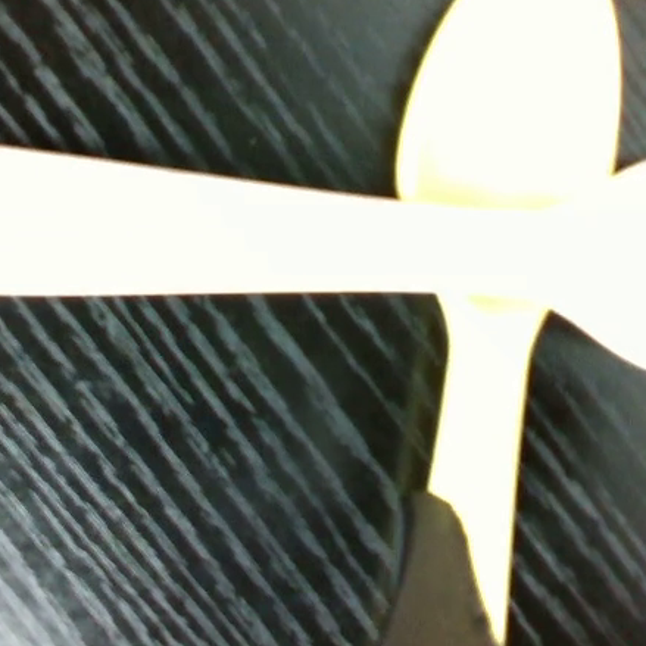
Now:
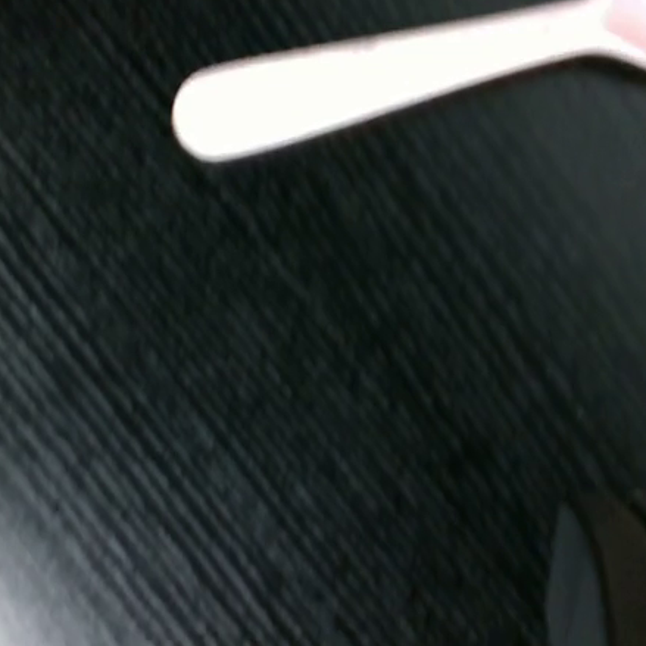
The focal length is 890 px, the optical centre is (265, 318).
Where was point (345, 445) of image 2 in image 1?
out of view
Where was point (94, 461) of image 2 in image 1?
out of view
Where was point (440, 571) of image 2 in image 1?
out of view
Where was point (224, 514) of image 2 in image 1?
out of view
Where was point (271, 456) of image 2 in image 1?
out of view
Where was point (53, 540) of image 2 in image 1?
out of view
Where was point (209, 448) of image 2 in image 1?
out of view
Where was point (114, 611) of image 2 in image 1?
out of view
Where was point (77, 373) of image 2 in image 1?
out of view
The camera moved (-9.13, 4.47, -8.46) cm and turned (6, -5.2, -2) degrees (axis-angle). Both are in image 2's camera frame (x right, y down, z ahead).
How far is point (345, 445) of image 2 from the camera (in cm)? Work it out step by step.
Match in image 1: out of view, so can't triangulate
Depth: about 24.1 cm
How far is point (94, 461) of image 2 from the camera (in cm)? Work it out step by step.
Match in image 1: out of view, so can't triangulate
Depth: about 24.3 cm
